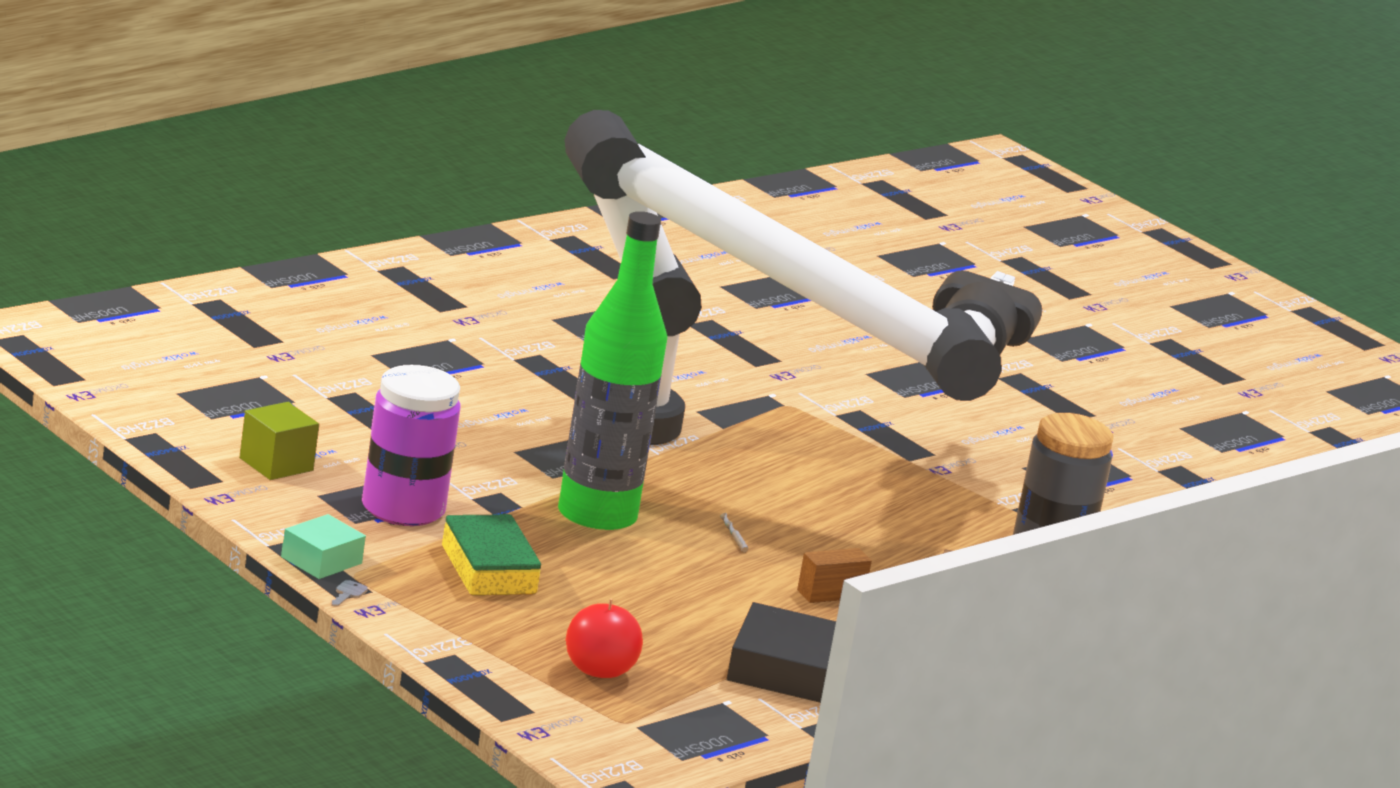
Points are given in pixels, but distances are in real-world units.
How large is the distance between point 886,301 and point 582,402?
29.9 cm

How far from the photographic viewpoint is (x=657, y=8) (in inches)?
284.79

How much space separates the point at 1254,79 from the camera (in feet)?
24.438

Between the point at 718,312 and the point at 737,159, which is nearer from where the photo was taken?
the point at 718,312

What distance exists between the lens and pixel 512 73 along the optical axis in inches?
270.43

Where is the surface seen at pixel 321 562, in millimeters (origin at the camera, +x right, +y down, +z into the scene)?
(-336, 150, 3578)

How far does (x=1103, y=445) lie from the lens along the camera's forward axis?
12.290 ft

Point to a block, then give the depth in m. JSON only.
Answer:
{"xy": [830, 573], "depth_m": 3.683}

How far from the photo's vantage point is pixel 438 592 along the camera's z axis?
3.595 meters

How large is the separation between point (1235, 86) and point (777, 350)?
3.359 metres

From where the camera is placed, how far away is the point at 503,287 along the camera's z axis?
13.914 feet

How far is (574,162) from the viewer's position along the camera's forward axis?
12.552 ft

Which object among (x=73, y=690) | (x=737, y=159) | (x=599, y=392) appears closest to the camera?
(x=599, y=392)

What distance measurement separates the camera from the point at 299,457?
3.758 m

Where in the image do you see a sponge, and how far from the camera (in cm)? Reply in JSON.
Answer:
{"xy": [491, 554], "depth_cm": 360.8}

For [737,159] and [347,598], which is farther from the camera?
[737,159]

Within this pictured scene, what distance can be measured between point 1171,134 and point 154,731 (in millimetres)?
2951

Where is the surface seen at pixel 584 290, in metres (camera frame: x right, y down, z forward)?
(-0.122, -0.110, 4.267)

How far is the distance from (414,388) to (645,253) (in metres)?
0.243
